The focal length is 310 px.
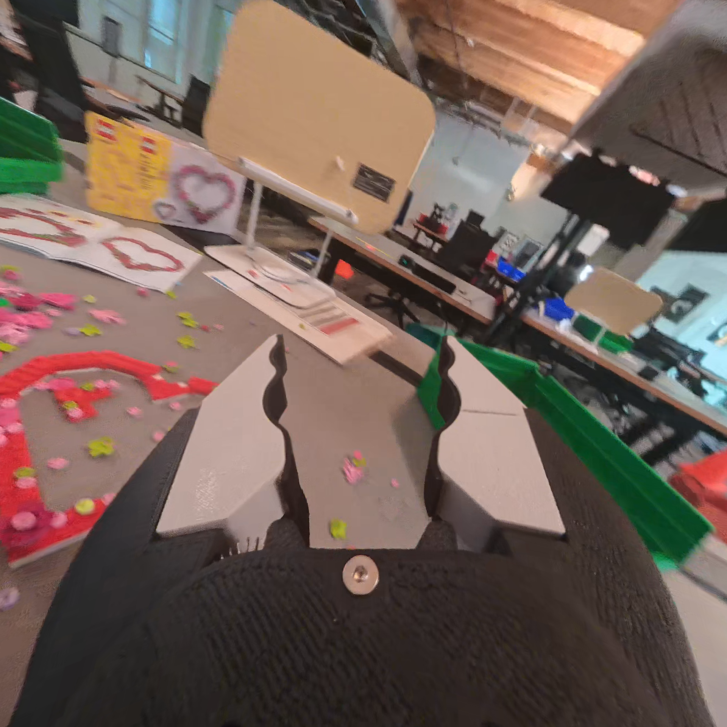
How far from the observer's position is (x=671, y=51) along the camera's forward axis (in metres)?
0.23

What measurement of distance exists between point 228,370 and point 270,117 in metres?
0.43

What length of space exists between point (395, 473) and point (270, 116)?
1.871 ft

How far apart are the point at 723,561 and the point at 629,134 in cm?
64.0

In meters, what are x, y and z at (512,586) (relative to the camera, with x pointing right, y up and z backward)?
(0.024, -0.036, -0.049)

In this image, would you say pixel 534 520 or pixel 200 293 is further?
pixel 200 293

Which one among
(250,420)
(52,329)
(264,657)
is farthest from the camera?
(52,329)

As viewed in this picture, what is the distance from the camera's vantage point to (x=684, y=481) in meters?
2.08

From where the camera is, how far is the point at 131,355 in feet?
1.00

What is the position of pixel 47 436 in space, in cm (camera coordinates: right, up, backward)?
(-22.6, -5.2, -21.8)

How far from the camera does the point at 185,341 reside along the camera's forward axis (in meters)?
0.35

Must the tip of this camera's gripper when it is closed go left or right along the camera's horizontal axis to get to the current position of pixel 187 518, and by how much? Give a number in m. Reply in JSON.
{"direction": "left", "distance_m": 0.036}

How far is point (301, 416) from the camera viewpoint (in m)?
0.34

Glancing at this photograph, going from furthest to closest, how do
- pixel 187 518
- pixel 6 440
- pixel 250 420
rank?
pixel 6 440
pixel 250 420
pixel 187 518

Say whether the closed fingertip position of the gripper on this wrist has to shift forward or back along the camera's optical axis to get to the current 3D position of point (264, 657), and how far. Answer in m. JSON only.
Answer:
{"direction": "back", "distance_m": 0.111}

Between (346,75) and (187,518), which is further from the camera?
(346,75)

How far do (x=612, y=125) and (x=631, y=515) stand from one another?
1.520 feet

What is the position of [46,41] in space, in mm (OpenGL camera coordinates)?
(-1684, 1710, -1618)

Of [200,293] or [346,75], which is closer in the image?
[200,293]

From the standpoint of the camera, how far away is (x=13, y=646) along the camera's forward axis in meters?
0.14

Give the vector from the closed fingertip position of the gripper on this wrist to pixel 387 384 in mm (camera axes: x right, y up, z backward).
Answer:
(37, -45, -310)

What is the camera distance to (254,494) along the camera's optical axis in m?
0.07

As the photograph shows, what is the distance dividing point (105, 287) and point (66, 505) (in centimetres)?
28.5

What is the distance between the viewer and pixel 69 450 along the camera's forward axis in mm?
216

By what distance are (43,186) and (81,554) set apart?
685 millimetres

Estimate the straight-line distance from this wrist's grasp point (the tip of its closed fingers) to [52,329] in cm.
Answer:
32.7

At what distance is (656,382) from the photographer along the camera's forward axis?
5.183 ft
